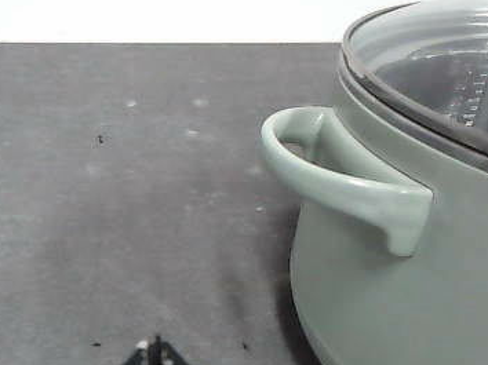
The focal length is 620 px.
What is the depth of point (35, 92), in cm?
58.7
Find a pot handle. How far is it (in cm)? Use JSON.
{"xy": [397, 208], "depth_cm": 19.4}
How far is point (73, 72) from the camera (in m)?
0.64
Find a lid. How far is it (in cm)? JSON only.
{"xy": [483, 65], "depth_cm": 31.8}
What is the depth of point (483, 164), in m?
0.18
